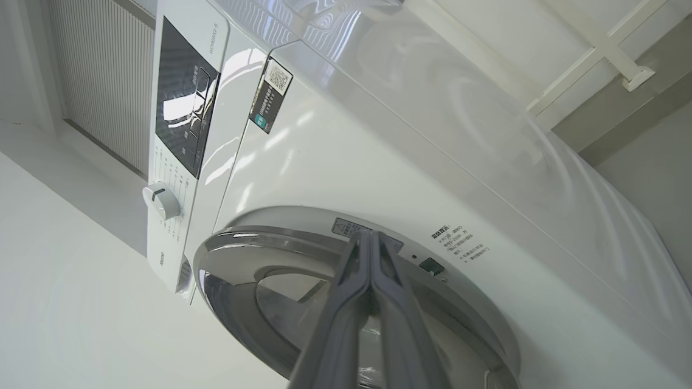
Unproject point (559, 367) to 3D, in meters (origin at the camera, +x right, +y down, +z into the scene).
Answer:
(0.228, 0.186, 0.308)

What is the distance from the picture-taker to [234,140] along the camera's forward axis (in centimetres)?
31.5

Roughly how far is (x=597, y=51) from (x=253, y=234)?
100.8 cm

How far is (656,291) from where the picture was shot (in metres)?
0.366

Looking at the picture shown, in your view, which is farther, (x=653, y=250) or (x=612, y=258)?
(x=653, y=250)

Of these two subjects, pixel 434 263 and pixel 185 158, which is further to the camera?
pixel 185 158

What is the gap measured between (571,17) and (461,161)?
0.818 metres

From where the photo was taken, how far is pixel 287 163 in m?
0.298

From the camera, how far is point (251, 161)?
32.0 centimetres

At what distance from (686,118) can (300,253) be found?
3.218 feet

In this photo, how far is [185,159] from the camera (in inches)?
14.63

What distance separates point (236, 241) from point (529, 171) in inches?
14.10

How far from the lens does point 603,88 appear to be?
0.867m

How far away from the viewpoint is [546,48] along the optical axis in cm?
85.7

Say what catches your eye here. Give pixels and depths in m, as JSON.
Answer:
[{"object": "white dial", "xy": [161, 200], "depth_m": 0.420}, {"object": "dark control panel", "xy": [182, 107], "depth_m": 0.329}]

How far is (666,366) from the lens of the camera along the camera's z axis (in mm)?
264

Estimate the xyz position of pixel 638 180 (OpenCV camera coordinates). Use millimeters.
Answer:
(715, -33, 684)
